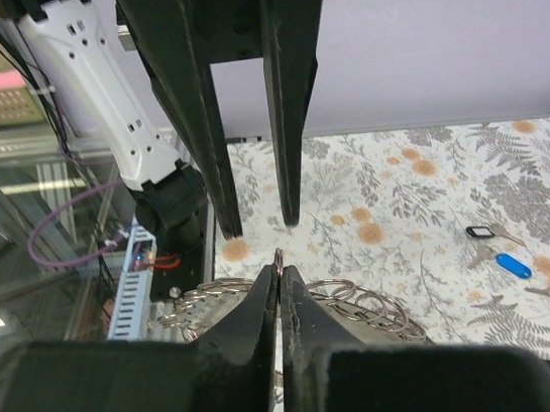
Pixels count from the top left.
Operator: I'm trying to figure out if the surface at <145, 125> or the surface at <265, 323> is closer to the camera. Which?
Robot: the surface at <265, 323>
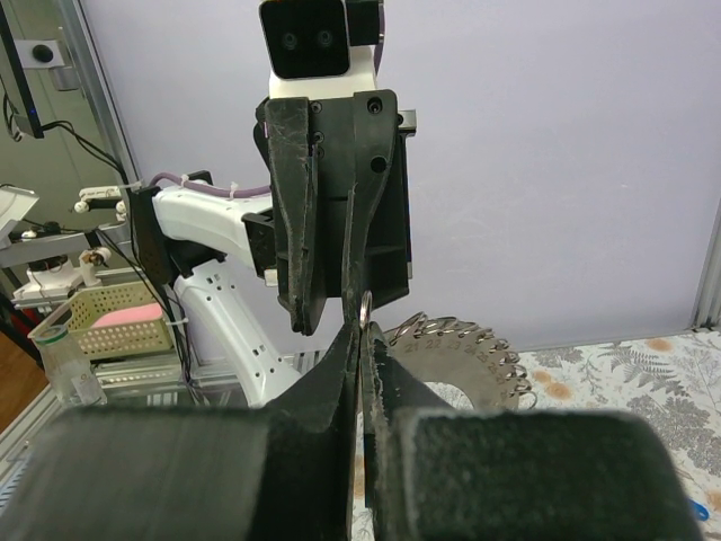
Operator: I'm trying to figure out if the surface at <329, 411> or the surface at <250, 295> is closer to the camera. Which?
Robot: the surface at <329, 411>
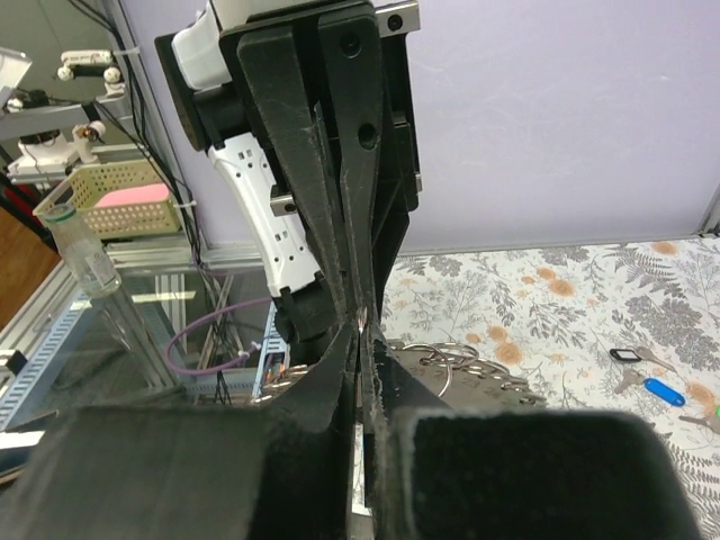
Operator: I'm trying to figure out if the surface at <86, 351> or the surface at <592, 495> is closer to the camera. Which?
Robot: the surface at <592, 495>
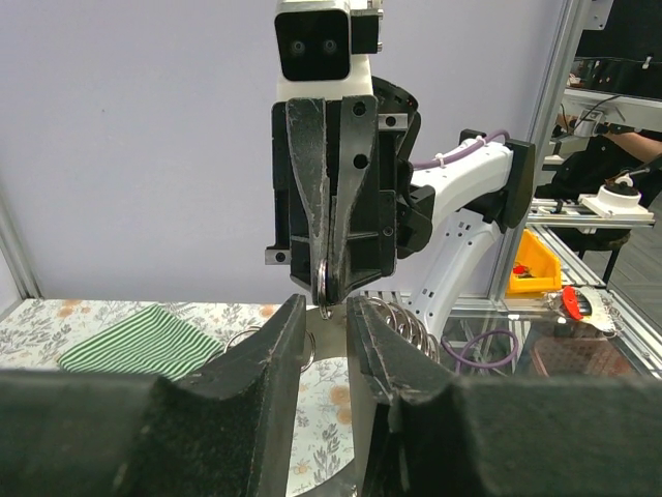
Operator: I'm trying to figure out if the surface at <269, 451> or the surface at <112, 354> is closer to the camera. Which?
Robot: the surface at <269, 451>
